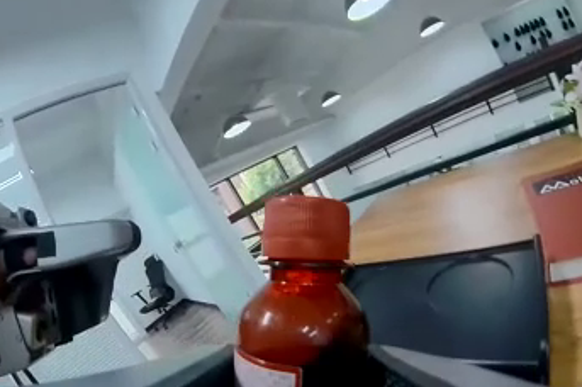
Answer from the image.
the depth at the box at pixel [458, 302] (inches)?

8.2in or so.

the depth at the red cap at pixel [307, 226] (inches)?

3.3in or so.

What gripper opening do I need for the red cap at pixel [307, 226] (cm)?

3.0cm wide.

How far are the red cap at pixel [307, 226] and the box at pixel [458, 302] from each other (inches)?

~7.8in

